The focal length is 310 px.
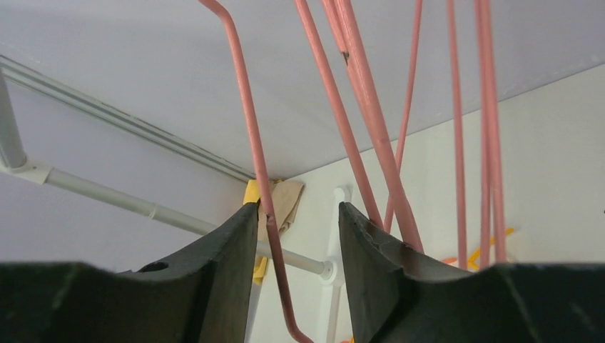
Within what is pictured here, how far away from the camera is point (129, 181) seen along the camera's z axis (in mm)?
747

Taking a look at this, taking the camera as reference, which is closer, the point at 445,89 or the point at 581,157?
the point at 581,157

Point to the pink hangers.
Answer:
[364,93]

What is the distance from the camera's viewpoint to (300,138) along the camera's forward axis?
0.720 metres

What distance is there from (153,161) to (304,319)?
0.535 metres

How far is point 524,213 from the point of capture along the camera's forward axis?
408 mm

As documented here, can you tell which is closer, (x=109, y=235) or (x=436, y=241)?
(x=436, y=241)

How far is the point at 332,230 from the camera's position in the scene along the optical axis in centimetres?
65.7

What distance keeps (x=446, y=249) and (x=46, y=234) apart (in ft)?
2.493

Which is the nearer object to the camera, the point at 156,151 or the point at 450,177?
the point at 450,177

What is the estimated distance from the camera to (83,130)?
70.7cm

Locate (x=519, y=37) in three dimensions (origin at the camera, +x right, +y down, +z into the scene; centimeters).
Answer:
(28.6, -17.7, 40.1)

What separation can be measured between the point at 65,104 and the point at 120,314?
0.848 metres

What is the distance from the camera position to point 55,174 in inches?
14.49

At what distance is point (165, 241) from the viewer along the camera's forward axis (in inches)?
30.22

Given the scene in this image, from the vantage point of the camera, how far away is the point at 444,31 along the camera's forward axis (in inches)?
16.34

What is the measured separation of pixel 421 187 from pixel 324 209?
0.254 meters

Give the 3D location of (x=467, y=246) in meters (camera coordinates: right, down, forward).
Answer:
(0.243, 0.107, 0.447)
